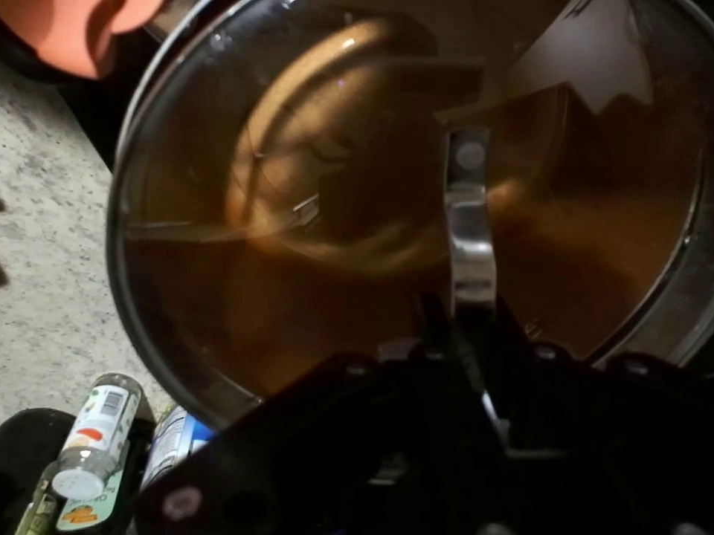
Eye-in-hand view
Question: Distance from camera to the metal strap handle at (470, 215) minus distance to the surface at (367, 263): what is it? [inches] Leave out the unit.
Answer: -3.2

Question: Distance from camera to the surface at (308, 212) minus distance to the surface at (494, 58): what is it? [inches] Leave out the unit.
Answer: 1.3

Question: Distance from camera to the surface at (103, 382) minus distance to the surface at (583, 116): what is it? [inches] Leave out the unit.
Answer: 11.5

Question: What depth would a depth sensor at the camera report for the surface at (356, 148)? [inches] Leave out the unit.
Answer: 8.3

